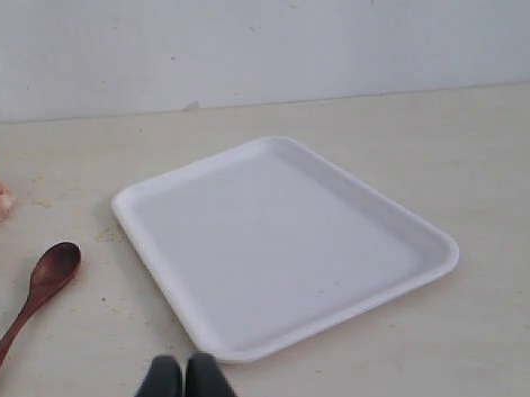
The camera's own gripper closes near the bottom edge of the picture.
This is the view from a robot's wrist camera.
What is the depth value of the spoon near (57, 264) in inches?
17.9 inches.
Tell me the sideways distance I'd have to cover to line up with the spoon. Give it in inches.
Left: 4.0 inches.
Does the TCP fall short of the tray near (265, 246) after 9 inches along its heading?
Yes.
Right or left: which way to slide the gripper toward the tray?
Right.
